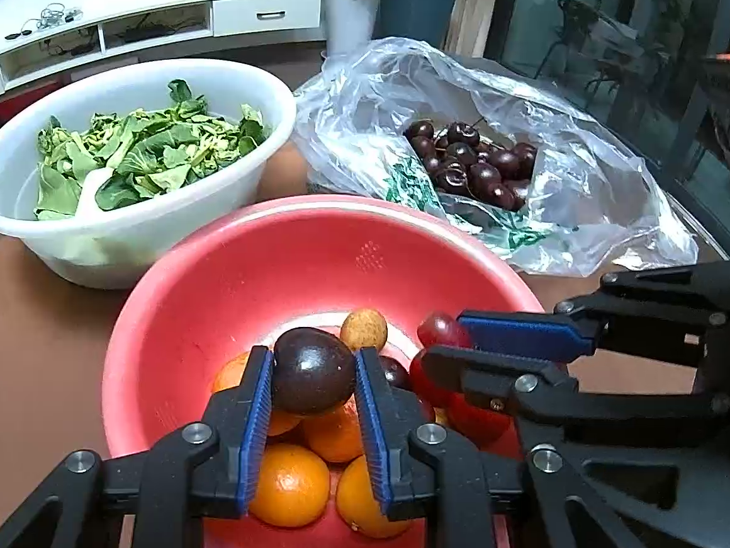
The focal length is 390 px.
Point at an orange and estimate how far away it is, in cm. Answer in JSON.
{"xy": [291, 495], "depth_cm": 12.8}
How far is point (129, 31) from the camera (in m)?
1.446
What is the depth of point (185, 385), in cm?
16.4
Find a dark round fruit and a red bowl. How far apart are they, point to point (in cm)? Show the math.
Dark round fruit: pixel (316, 367), depth ~ 10.9 cm
Red bowl: pixel (274, 268), depth ~ 20.7 cm
Difference in the image plane ~ 3.5 cm
Depth difference = 20.7 - 10.9 = 9.8 cm
Straight-line distance = sqrt(difference in the image plane**2 + depth difference**2) = sqrt(3.5**2 + 9.8**2) = 10.4 cm
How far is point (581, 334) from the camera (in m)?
0.111
